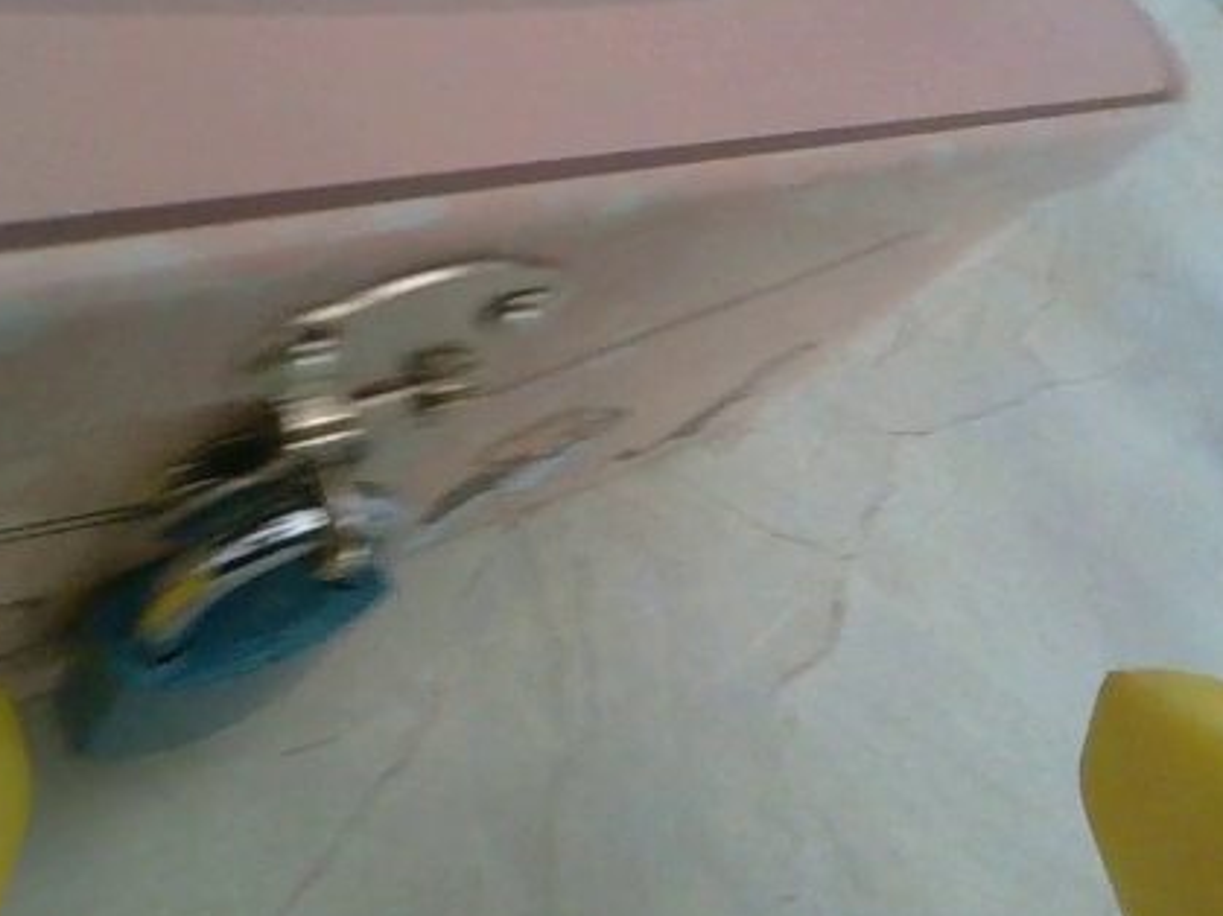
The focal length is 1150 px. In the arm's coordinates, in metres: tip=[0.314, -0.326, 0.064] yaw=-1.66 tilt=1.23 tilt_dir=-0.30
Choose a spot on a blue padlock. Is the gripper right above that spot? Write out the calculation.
Blue padlock: pixel (272, 532)
Spot straight below the gripper: (336, 873)
Error right in the picture: about -0.027 m
Error up in the picture: about 0.008 m
Picture right, in the arm's axes = (cos(yaw), sin(yaw)) = (cos(-1.66), sin(-1.66)) = (-0.089, -0.996)
Picture up, in the arm's axes = (-sin(yaw), cos(yaw)) = (0.996, -0.089)
Move = error right * picture right + error up * picture up = -0.027 * (-0.089, -0.996) + 0.008 * (0.996, -0.089) = (0.010, 0.026) m
Goal = tip + move = (0.314, -0.326) + (0.010, 0.026) = (0.324, -0.300) m
Distance to move = sqrt(0.010^2 + 0.026^2) = 0.028 m
Lined up (within 0.02 m)? 0.028 >= 0.02, so no
